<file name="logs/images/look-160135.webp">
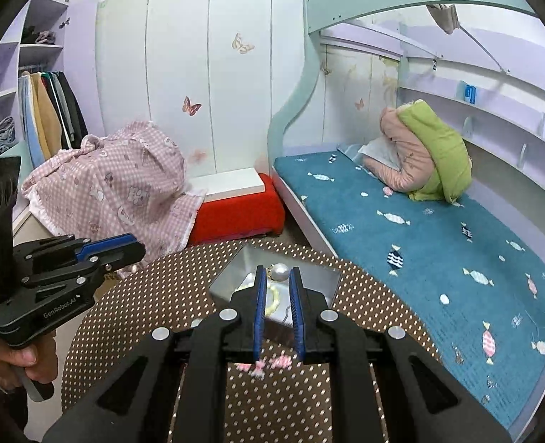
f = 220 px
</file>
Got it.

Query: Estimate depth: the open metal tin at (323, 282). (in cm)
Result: 25.1
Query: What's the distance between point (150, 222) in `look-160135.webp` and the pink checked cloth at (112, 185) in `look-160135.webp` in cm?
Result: 36.5
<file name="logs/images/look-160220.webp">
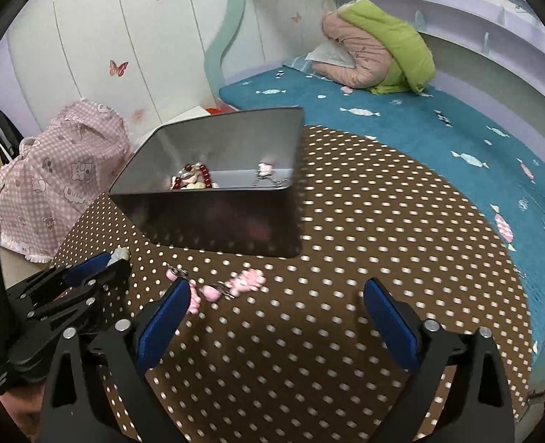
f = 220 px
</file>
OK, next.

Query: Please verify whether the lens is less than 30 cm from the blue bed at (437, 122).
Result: nope
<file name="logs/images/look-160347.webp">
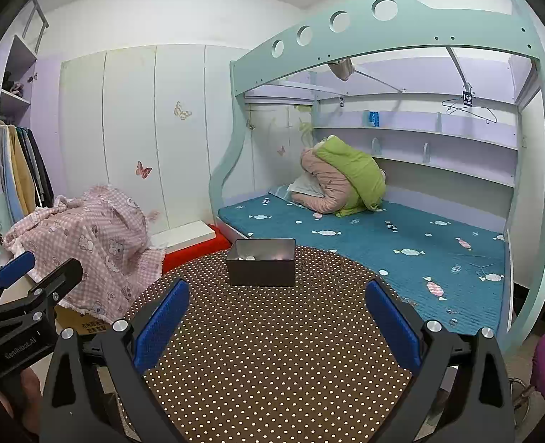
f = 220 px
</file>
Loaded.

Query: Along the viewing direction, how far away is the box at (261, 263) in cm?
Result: 43.5
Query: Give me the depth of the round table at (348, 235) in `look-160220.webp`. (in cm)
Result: 15.8
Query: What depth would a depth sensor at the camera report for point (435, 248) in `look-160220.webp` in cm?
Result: 13.5
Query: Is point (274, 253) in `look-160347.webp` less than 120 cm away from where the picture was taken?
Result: yep
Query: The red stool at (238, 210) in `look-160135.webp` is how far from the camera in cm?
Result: 129.4
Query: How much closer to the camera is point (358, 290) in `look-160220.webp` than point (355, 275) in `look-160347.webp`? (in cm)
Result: 32.8
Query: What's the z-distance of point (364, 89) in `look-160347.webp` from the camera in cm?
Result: 152.9
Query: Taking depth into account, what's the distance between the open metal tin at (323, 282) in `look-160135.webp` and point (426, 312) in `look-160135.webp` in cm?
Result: 53.8
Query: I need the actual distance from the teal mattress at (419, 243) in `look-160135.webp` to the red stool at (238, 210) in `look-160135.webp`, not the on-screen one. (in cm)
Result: 98.4
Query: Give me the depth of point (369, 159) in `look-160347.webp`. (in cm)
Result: 147.1
